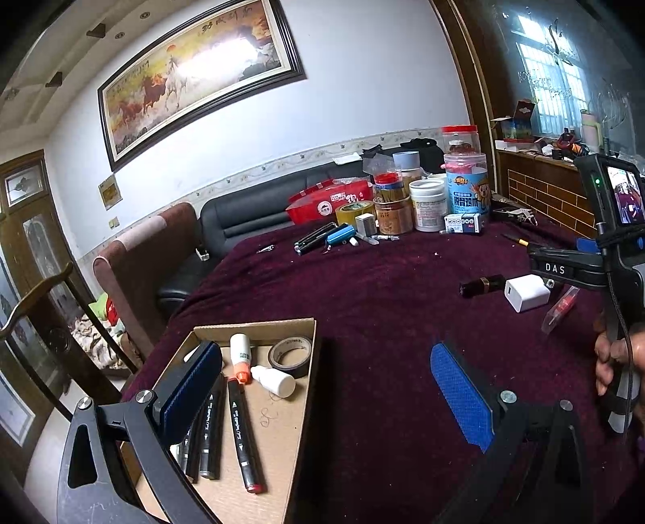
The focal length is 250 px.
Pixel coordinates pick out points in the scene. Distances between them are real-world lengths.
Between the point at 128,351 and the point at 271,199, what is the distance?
1361mm

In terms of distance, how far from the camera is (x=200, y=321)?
0.414 meters

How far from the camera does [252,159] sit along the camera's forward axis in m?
1.618

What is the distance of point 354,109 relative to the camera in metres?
1.450

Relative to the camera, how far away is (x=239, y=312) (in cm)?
41.9

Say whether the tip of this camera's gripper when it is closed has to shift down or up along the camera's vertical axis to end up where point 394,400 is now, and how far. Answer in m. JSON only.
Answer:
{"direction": "down", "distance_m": 0.090}

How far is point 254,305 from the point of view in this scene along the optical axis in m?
0.428

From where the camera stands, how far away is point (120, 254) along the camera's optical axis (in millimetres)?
969

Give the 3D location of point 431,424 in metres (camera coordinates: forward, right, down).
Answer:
(0.176, 0.096, 0.136)

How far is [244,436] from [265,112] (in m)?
1.835

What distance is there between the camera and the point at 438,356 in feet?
0.330

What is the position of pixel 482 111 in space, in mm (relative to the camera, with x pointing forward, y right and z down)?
(1137, 1057, -1073)

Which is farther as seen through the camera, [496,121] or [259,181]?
[259,181]

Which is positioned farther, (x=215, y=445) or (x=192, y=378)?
(x=215, y=445)

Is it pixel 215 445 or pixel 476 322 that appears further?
pixel 476 322

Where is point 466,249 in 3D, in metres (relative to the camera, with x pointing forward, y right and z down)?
(0.412, 0.269, -0.044)

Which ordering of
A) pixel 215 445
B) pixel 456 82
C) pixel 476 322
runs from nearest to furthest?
pixel 215 445
pixel 476 322
pixel 456 82

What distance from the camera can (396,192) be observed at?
0.487 metres

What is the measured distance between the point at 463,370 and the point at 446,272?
0.327 metres

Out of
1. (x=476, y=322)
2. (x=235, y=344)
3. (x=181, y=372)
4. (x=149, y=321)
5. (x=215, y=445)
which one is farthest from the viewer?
(x=149, y=321)

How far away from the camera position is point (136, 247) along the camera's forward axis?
1096mm

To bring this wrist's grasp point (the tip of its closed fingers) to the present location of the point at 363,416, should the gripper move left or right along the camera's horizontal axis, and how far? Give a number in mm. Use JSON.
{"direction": "right", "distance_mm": 38}

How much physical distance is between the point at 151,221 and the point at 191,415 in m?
1.667

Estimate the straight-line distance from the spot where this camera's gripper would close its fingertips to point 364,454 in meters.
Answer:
0.133

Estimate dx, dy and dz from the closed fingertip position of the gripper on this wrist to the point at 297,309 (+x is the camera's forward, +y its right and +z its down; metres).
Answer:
(0.258, -0.041, 0.024)

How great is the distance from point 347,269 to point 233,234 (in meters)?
1.315

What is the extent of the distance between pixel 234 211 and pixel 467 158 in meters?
1.457
